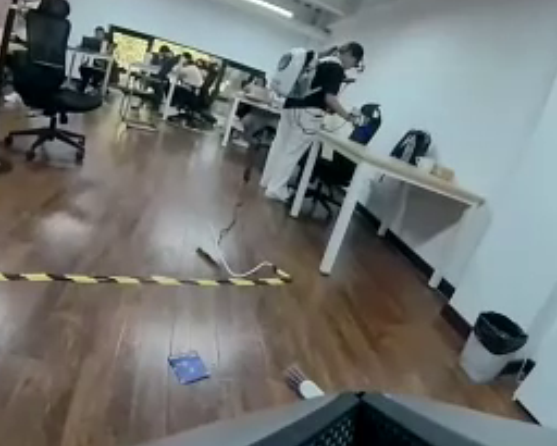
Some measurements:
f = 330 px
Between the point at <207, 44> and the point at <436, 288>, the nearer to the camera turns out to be the point at <436, 288>.
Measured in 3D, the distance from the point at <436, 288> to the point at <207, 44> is 558 centimetres.
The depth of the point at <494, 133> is 190 centimetres.
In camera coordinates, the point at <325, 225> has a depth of 280 centimetres.
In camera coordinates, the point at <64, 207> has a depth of 176 centimetres.
